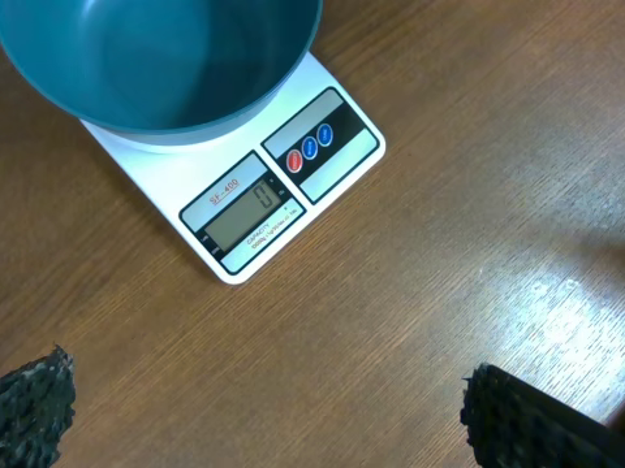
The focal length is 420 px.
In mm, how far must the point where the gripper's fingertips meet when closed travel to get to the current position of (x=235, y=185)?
203

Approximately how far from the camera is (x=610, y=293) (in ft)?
1.10

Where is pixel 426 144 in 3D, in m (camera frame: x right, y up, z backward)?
(0.086, 0.068, -0.330)

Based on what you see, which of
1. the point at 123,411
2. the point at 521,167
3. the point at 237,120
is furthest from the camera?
the point at 521,167

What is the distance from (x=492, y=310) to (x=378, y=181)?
0.411ft

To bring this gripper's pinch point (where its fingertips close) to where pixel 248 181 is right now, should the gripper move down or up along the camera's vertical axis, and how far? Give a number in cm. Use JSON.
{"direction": "up", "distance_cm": 6.9}

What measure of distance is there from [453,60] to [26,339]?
0.38m

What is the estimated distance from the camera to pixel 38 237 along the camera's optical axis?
27.5 cm

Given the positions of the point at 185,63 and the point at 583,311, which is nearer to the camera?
the point at 185,63

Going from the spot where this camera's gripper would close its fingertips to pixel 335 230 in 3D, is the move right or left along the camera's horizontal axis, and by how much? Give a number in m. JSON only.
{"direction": "right", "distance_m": 0.025}

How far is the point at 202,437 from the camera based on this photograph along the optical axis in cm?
27.3

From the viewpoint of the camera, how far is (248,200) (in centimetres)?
28.3

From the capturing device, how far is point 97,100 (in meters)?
0.25

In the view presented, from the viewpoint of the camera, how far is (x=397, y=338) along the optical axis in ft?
1.00

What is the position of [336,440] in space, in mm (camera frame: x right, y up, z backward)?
(16, -139, -287)

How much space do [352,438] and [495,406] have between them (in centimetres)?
22.2

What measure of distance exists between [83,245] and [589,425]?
0.29 meters

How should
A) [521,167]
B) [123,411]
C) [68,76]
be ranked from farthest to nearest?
1. [521,167]
2. [123,411]
3. [68,76]

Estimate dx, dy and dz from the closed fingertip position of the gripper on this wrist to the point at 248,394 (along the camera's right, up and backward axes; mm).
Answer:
(-35, -74, -187)

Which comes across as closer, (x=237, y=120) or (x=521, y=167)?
(x=237, y=120)

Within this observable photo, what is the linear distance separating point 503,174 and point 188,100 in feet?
0.79

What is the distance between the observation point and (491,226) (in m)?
0.33

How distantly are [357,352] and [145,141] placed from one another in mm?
196

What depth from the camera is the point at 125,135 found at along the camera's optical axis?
0.671 feet

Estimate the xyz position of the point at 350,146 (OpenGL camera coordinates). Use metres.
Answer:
(0.026, 0.062, -0.302)

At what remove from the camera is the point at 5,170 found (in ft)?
0.91

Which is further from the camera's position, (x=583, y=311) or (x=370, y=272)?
(x=583, y=311)
